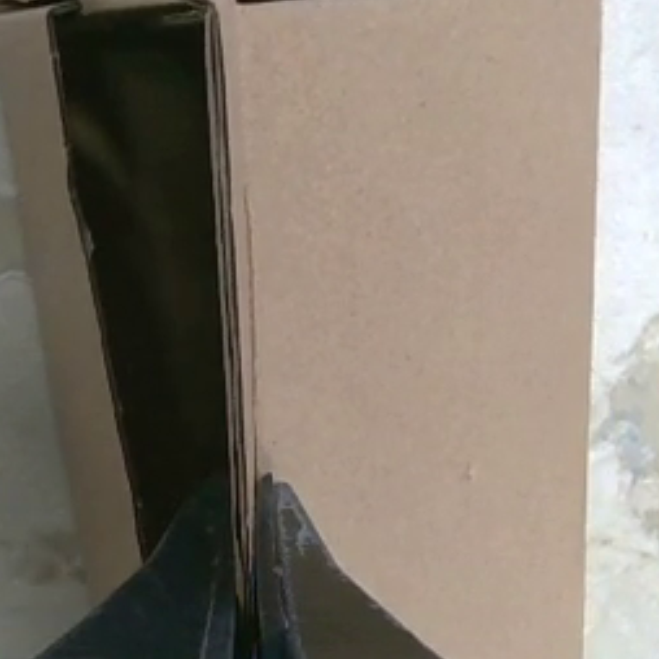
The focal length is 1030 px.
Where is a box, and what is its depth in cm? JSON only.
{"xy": [307, 169], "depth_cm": 14.4}
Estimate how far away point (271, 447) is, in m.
0.153
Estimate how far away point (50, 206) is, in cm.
17.9
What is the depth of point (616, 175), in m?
0.267
